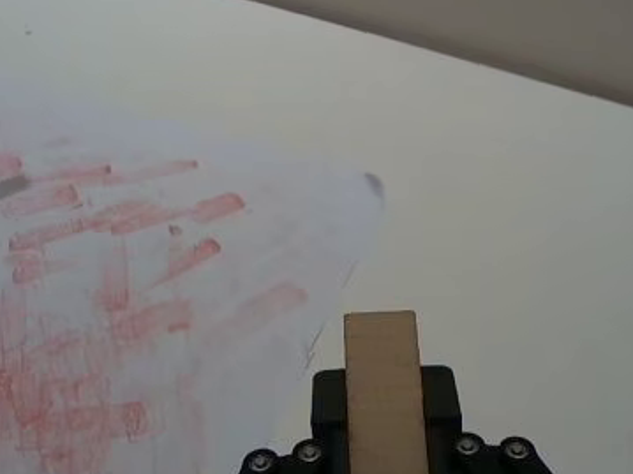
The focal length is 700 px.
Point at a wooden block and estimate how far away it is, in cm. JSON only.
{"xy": [385, 416], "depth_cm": 15.2}
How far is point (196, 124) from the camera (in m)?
0.306
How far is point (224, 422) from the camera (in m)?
0.225
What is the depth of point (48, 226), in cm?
27.1
